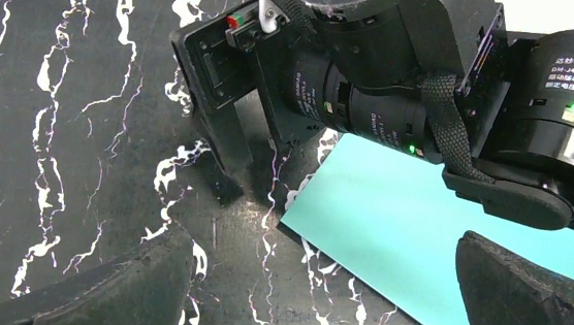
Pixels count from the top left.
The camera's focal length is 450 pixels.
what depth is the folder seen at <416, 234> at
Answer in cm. It's roughly 38.5 centimeters from the lens.
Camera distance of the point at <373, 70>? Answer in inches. I'd estimate 7.3 inches.
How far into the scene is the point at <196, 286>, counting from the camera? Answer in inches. Depth: 14.0 inches.
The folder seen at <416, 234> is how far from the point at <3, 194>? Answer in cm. Roughly 33.3 centimeters.
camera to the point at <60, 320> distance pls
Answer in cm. Looks like 8.1 centimeters.
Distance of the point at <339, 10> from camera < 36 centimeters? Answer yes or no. yes
